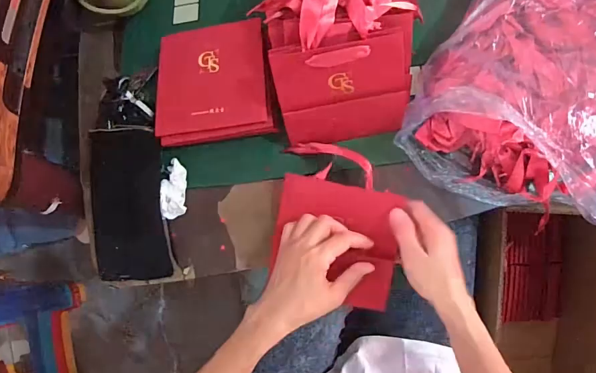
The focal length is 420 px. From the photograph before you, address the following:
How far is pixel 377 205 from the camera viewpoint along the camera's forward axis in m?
0.46

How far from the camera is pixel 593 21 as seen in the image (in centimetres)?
37.8

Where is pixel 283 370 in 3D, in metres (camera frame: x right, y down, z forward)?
(-0.025, 0.241, 0.504)

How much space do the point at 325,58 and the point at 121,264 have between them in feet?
1.20

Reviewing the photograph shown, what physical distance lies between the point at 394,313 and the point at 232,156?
30.7 cm

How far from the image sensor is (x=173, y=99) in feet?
1.59

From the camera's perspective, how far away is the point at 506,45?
16.23 inches

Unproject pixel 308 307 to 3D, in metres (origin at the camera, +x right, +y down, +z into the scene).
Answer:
(0.008, 0.123, 0.406)

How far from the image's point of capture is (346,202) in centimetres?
46.1

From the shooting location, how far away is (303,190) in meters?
0.47

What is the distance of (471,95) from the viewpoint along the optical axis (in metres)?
0.38

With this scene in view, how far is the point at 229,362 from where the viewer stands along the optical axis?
0.40 meters

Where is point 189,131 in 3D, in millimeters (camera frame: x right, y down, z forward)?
(-131, -62, 481)

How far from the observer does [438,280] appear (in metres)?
0.38
